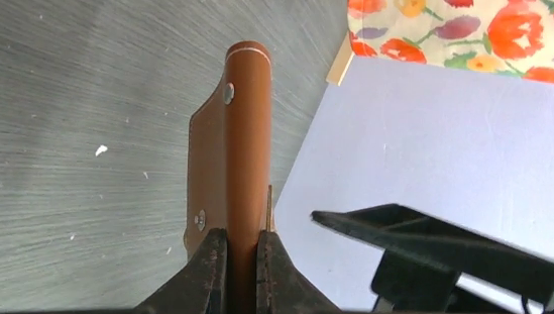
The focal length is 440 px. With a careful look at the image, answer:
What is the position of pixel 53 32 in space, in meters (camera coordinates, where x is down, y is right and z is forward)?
(-0.060, -0.108, 0.208)

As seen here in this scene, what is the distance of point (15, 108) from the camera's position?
20.3cm

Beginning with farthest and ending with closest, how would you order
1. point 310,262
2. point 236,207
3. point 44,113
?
point 310,262 → point 44,113 → point 236,207

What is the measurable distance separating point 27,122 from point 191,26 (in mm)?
142

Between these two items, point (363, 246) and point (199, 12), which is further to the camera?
point (363, 246)

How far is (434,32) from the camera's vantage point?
0.390 meters

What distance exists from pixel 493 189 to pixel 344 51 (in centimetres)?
31.7

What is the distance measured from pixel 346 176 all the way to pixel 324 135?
80 millimetres

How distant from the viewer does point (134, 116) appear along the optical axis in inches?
11.58

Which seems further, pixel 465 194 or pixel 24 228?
pixel 465 194

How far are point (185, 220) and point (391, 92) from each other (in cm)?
45.0

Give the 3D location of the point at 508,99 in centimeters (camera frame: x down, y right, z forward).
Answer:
(-8.7, 35.2, 69.8)

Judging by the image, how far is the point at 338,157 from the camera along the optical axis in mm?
762

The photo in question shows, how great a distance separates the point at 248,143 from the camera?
130 mm

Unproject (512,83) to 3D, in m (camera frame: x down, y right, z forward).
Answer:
(-0.111, 0.357, 0.698)

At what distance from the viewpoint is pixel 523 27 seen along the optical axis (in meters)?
0.363

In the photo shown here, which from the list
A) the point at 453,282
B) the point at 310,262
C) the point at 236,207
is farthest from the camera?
the point at 310,262

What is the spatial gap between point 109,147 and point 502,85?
0.628 metres

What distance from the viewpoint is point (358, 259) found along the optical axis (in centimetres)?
75.0

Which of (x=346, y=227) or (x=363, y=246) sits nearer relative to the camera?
(x=346, y=227)

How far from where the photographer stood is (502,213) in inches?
27.26

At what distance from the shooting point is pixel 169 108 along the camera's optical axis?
1.082 ft

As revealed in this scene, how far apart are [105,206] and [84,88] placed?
0.097 metres
